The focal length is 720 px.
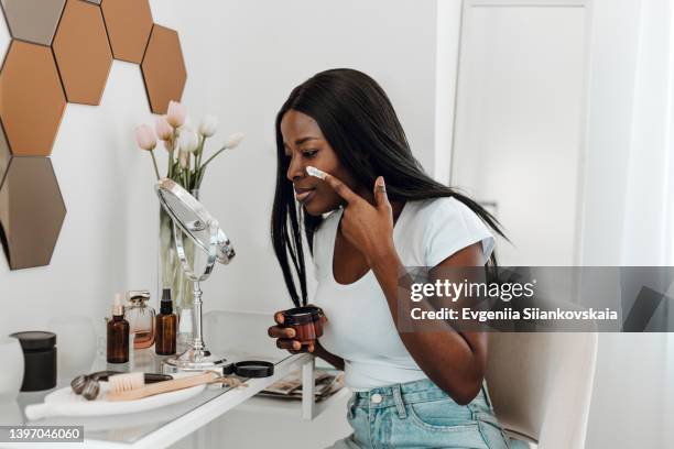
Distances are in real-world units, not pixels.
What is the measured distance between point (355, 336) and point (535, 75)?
1.06 meters

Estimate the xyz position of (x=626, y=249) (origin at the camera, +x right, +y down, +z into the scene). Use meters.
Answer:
(0.80, 0.07, 1.99)

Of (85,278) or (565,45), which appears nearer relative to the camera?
(85,278)

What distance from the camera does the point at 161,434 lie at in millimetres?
949

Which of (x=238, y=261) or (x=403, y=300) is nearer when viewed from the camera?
(x=403, y=300)

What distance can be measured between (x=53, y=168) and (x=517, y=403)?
1012 millimetres

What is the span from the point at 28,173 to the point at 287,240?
575mm

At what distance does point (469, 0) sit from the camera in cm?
209

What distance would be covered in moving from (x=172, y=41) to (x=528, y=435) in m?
1.25

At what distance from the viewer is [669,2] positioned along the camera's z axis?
1.91 m

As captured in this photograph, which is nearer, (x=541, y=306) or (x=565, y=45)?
(x=541, y=306)

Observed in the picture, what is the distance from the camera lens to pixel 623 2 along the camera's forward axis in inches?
78.2

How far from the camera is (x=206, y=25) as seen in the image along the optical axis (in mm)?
1947

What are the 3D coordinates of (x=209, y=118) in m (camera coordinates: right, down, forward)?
(-0.29, -0.24, 1.63)

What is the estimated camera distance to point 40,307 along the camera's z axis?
1.39 meters

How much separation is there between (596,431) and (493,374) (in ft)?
2.52

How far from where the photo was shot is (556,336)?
50.1 inches

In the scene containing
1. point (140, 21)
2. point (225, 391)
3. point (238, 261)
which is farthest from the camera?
point (238, 261)

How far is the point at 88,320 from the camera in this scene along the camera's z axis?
4.14 feet

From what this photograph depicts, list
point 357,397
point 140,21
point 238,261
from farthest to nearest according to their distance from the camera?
point 238,261 → point 140,21 → point 357,397

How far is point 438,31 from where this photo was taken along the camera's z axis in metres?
1.82

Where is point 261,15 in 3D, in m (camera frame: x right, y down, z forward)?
(-0.20, -0.57, 1.94)

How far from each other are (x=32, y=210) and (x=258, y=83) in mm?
797
